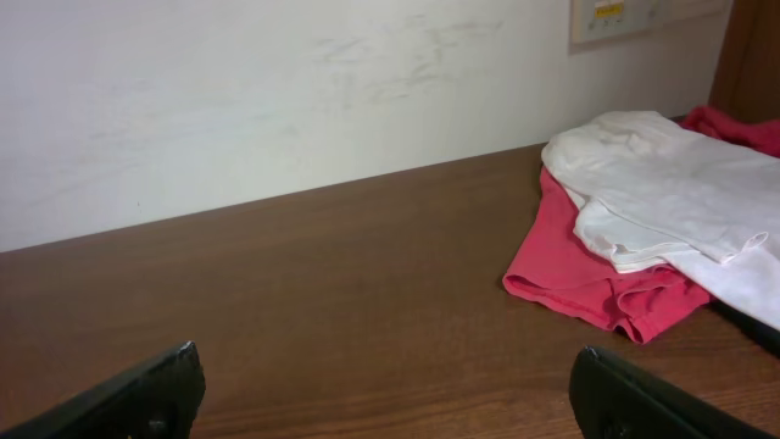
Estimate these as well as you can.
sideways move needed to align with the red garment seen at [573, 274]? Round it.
right: 16cm
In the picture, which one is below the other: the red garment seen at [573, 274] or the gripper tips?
the gripper tips
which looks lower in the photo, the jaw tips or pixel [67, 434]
pixel [67, 434]
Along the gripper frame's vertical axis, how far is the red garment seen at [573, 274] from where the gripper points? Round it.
down: 12cm
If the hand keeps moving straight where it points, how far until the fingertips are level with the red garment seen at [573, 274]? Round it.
23cm
